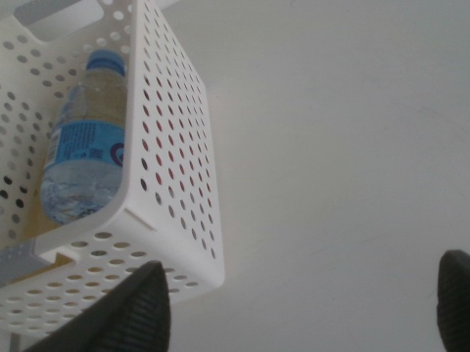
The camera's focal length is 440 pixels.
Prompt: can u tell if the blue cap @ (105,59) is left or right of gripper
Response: Left

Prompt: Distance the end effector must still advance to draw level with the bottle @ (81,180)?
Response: 18.1 centimetres

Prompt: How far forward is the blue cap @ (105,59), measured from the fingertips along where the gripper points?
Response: 30.8 centimetres

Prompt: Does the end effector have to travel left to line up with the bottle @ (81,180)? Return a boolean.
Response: True

